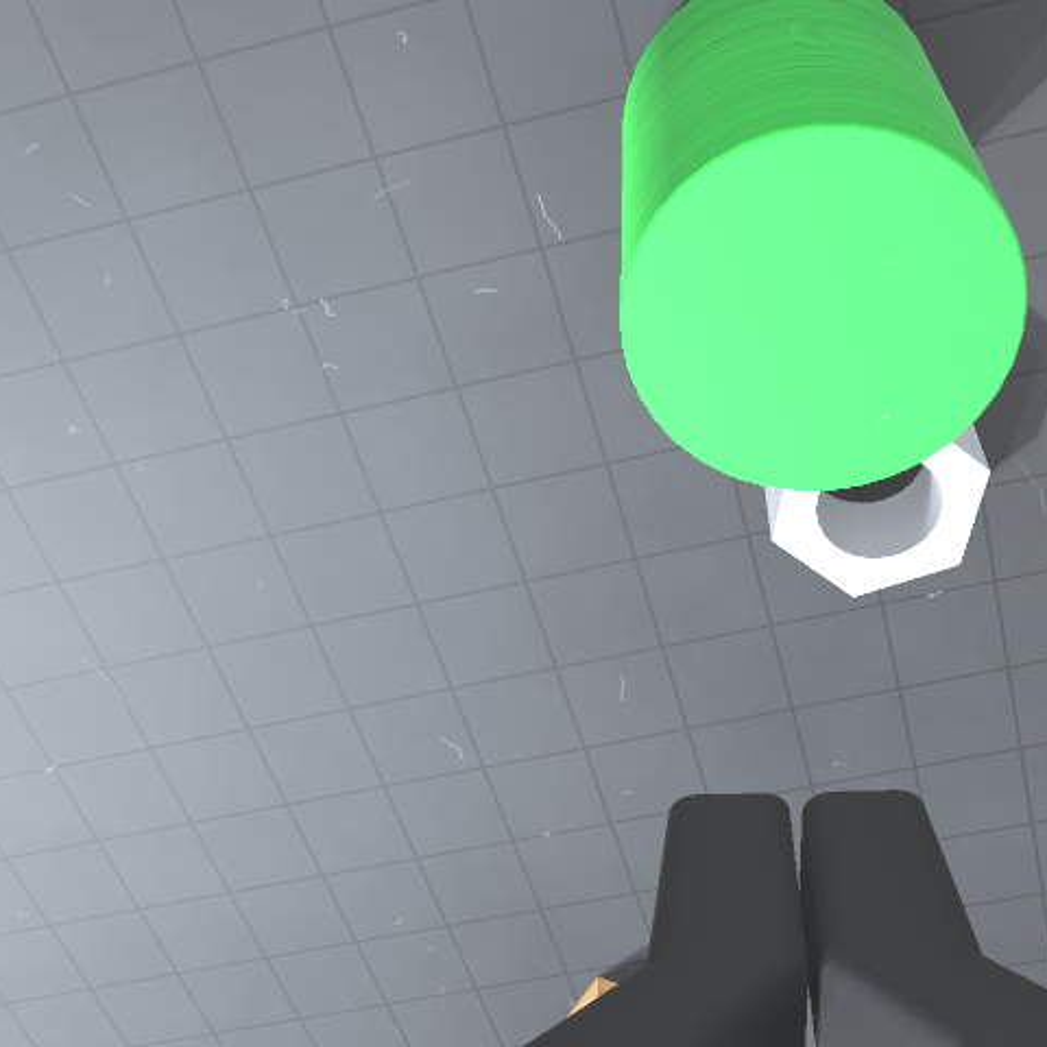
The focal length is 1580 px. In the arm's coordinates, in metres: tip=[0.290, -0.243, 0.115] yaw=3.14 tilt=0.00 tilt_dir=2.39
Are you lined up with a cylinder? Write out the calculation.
Cylinder: at (808, 245)
Going straight down, the gripper lands at: (726, 284)
Gap right in the image ~ 0.011 m
Gap up in the image ~ 0.006 m
Image right, in the arm's axes = (cos(yaw), sin(yaw)) = (cos(3.14), sin(3.14)) = (-1.000, 0.002)
Image up, in the arm's axes = (-sin(yaw), cos(yaw)) = (-0.002, -1.000)
Move = gap right * image right + gap up * image up = 0.011 * (-1.000, 0.002) + 0.006 * (-0.002, -1.000) = (-0.011, -0.006) m
Goal = tip + move = (0.290, -0.243) + (-0.011, -0.006) = (0.279, -0.249) m
Length of the move = sqrt((-0.011)**2 + (-0.006)**2) = 0.013 m
Lined up (within 0.02 m)? 0.013 < 0.02, so yes
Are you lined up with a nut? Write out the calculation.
Nut: at (886, 526)
Going straight down, the gripper lands at: (726, 284)
Gap right in the image ~ 0.036 m
Gap up in the image ~ -0.087 m
Image right, in the arm's axes = (cos(yaw), sin(yaw)) = (cos(3.14), sin(3.14)) = (-1.000, 0.002)
Image up, in the arm's axes = (-sin(yaw), cos(yaw)) = (-0.002, -1.000)
Move = gap right * image right + gap up * image up = 0.036 * (-1.000, 0.002) + (-0.087) * (-0.002, -1.000) = (-0.036, 0.087) m
Goal = tip + move = (0.290, -0.243) + (-0.036, 0.087) = (0.254, -0.156) m
Length of the move = sqrt((-0.036)**2 + 0.087**2) = 0.094 m
Lined up (within 0.02 m)? 0.094 >= 0.02, so no
